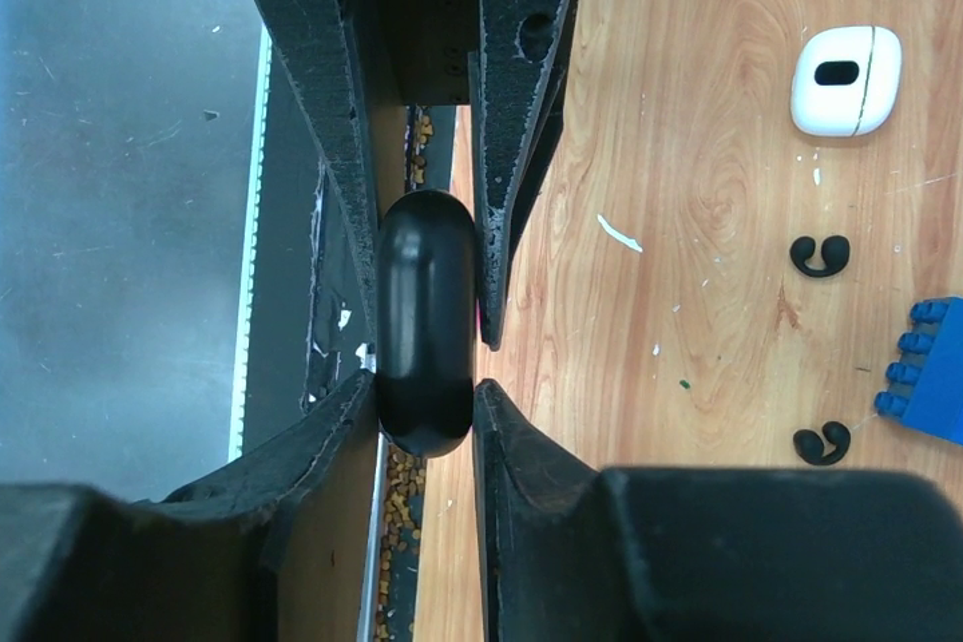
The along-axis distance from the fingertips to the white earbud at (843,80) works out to 8 inches.
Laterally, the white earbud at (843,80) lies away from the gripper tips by 8 inches to the right.
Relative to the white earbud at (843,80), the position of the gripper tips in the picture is lower.
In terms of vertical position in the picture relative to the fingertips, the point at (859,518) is further down.
